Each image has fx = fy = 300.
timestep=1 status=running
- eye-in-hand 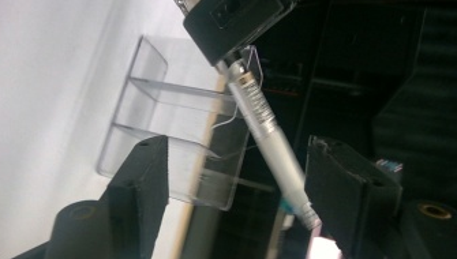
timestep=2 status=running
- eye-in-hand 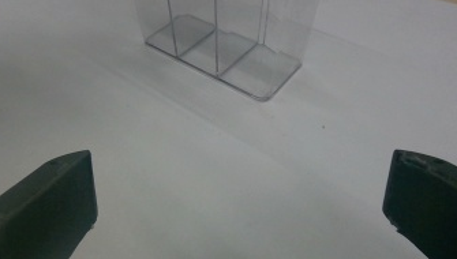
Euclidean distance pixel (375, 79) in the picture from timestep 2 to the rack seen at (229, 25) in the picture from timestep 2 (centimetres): 12.1
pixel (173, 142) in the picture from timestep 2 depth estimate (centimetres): 19.0
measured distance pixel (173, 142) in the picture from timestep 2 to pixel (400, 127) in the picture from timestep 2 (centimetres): 14.8
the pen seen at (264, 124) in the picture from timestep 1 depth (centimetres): 14.2
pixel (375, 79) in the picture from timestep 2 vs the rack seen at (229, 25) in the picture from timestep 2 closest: rack seen at (229, 25) in the picture from timestep 2
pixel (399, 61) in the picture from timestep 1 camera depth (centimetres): 205.9
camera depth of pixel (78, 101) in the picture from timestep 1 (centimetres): 20.3
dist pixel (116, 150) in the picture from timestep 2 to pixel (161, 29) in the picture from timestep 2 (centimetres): 10.4
